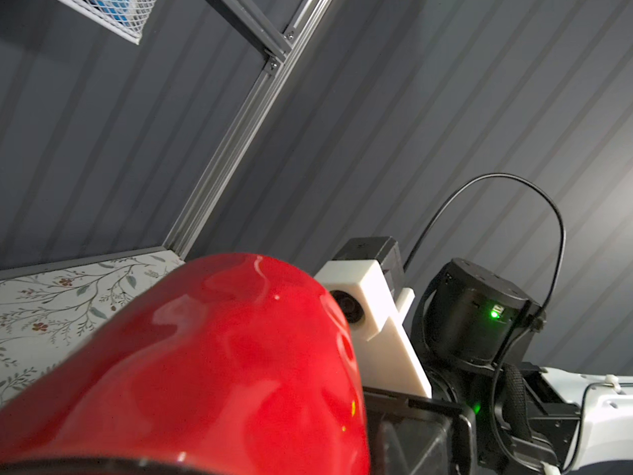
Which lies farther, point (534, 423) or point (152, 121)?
point (152, 121)

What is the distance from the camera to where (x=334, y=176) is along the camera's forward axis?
69.6cm

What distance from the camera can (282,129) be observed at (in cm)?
72.5

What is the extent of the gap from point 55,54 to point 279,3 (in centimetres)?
35.7

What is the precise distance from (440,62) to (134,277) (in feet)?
2.142

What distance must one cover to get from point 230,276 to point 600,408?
306 millimetres

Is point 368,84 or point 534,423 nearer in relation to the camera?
point 534,423

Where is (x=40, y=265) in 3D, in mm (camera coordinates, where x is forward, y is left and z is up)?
(576, 411, -41)

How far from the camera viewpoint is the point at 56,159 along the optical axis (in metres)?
0.490

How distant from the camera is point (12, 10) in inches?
14.43

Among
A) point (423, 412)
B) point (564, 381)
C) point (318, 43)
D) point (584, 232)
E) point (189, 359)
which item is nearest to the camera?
point (189, 359)

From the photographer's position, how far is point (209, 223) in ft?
2.629

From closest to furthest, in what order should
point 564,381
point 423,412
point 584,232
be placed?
point 423,412
point 564,381
point 584,232

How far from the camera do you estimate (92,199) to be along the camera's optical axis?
0.576 m

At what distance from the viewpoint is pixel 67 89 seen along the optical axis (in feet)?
1.467

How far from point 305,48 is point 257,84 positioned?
0.377 feet

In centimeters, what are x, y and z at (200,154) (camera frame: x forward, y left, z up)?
(70.8, 21.9, 15.1)

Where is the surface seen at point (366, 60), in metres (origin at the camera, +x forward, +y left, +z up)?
(0.656, -0.100, 0.315)

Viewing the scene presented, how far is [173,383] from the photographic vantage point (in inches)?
2.38

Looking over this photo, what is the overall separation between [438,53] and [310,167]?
31.4 centimetres

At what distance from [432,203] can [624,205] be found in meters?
0.330

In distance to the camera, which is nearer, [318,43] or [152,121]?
[152,121]

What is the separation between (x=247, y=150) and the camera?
2.476 ft
